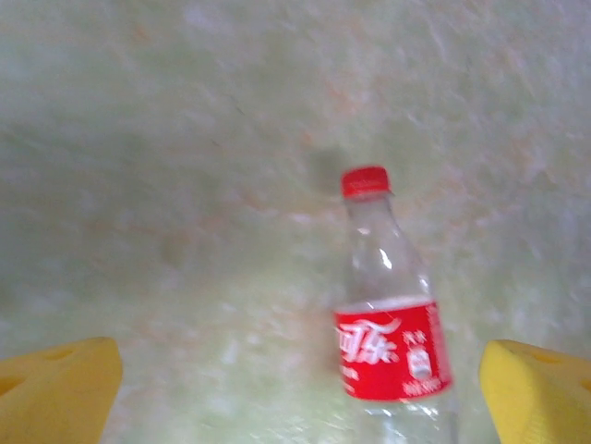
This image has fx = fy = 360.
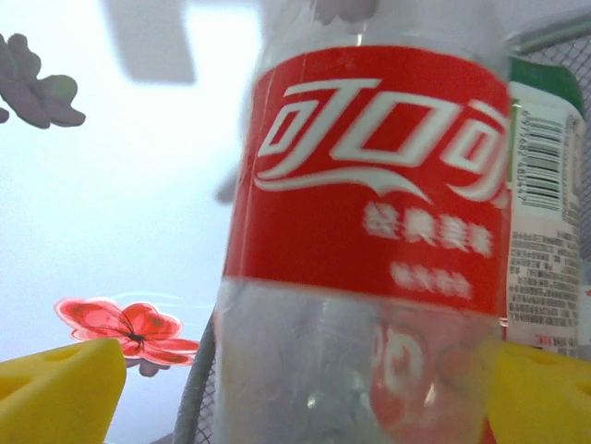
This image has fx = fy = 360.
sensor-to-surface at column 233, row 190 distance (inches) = 8.1
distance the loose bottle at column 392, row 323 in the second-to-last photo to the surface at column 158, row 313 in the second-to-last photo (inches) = 4.9
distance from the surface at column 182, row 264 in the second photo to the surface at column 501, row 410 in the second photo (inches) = 7.8
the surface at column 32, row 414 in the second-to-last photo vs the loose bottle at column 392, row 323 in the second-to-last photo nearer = surface at column 32, row 414 in the second-to-last photo
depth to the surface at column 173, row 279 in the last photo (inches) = 9.6
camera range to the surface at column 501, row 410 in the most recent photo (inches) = 3.1
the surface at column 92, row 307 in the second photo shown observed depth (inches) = 9.9
